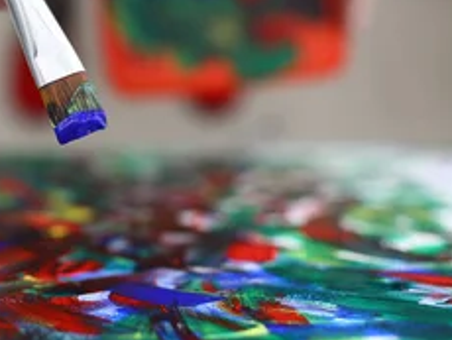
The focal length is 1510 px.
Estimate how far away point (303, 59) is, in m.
0.970
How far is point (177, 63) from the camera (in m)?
0.974
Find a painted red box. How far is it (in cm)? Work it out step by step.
Position in the image: (219, 6)
Edges: (101, 12), (340, 0)
Size in the image = √((340 - 101)² + (12 - 0)²) = 239 px
Real size ≈ 15.5 cm
Depth = focal length × real size / size in the image = 1510 × 15.5 / 239 = 97.9 cm
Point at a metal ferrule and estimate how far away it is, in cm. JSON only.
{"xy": [34, 20], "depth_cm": 45.7}
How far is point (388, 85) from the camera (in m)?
1.311
